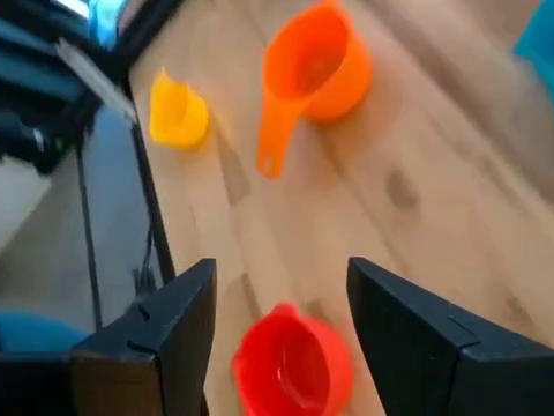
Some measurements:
sensor-to-surface at x=2, y=252 distance: 3121mm
pixel of the red cup: x=292, y=364
sensor-to-can at x=130, y=286 distance: not found
the surface at x=264, y=380 vs the surface at x=500, y=267 nearer: the surface at x=500, y=267
